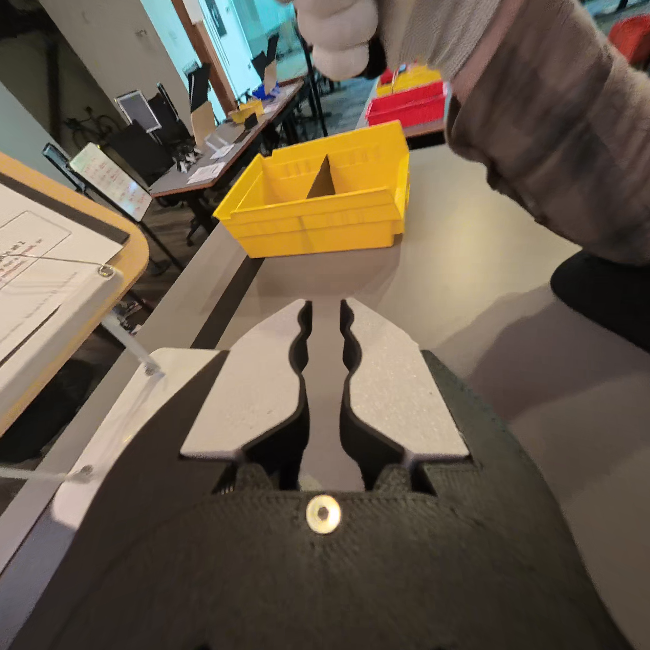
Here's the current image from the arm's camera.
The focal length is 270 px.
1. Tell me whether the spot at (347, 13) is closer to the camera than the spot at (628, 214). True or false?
true
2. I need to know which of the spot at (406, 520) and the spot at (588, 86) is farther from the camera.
spot at (588, 86)
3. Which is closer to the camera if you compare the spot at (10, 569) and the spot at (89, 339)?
spot at (10, 569)
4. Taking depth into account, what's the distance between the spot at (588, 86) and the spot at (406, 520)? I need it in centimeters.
30.0
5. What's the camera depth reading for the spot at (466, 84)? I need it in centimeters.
20.5
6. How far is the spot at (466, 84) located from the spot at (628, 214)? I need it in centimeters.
18.0
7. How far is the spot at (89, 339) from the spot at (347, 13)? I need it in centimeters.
320.3
